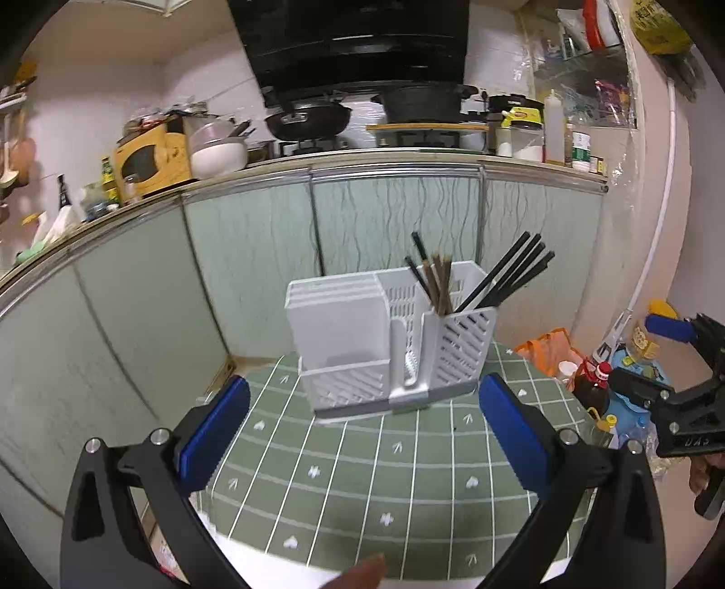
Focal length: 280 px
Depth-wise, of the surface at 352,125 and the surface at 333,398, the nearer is the surface at 333,398.
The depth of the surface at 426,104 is 70.8 cm.
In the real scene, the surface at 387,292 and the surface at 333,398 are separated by 14.9 cm, point to point.
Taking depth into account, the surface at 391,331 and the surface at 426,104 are 79.7 cm apart.
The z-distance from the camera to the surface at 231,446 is 31.1 cm.
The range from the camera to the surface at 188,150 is 80.6 cm.
